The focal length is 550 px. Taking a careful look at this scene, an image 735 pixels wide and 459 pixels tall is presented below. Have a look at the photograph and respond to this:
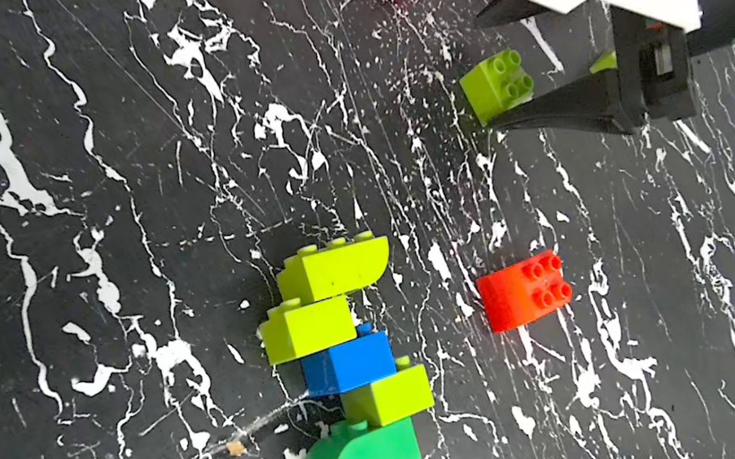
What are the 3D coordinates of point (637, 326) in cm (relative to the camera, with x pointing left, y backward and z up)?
(-18.0, -39.2, -6.5)

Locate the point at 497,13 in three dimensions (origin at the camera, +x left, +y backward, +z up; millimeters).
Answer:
(-71, -347, 113)

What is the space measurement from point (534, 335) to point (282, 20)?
22.1cm

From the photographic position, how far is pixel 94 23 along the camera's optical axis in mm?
249

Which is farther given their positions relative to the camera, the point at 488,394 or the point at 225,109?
the point at 488,394

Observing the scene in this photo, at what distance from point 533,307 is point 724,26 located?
0.146m

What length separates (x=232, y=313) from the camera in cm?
24.3

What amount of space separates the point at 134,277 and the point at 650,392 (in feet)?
1.110

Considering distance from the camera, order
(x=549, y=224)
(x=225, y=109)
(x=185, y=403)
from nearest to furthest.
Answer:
(x=185, y=403) → (x=225, y=109) → (x=549, y=224)

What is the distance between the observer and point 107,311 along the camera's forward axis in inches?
8.43

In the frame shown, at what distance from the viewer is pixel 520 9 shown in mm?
344

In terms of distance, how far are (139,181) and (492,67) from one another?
21.5cm

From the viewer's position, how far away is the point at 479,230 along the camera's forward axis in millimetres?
338

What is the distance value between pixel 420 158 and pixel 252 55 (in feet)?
0.353

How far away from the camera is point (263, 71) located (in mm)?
289

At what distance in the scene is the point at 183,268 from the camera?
23.7 centimetres

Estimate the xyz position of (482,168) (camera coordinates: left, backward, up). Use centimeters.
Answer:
(-6.7, -35.5, 3.2)

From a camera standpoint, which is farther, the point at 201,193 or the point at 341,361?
the point at 201,193

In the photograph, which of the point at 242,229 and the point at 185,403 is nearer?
the point at 185,403

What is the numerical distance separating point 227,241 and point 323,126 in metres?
0.084

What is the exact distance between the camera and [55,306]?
20.4 cm

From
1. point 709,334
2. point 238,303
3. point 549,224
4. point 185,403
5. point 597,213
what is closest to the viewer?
point 185,403

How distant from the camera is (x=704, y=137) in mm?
499
